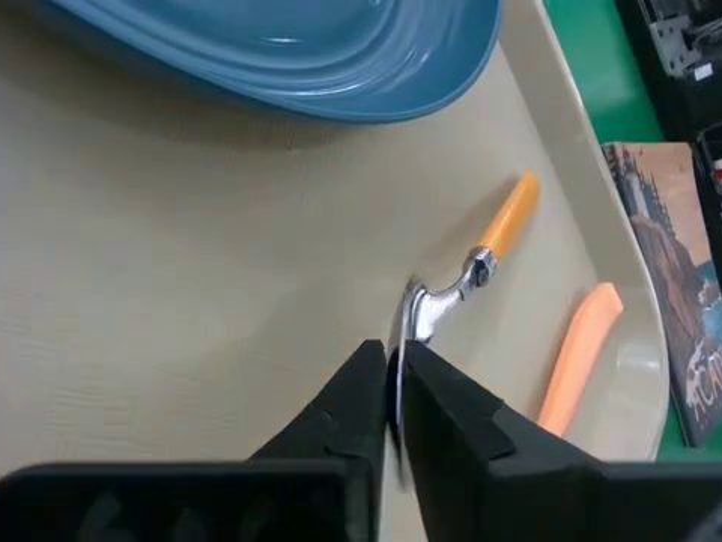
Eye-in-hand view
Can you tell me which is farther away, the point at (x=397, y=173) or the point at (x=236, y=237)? the point at (x=397, y=173)
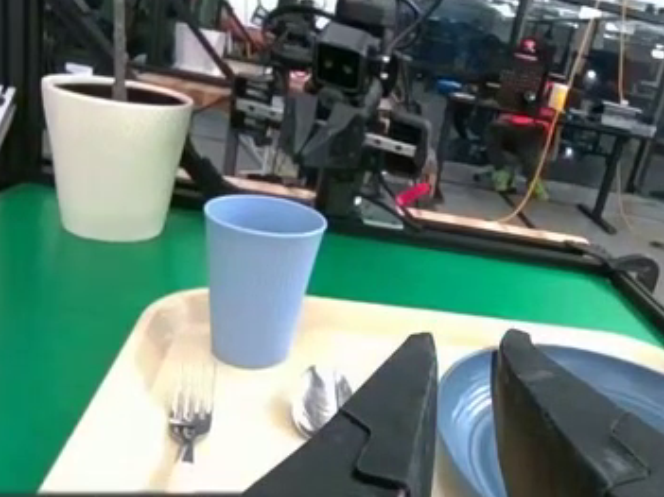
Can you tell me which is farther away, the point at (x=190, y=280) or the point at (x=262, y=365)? the point at (x=190, y=280)
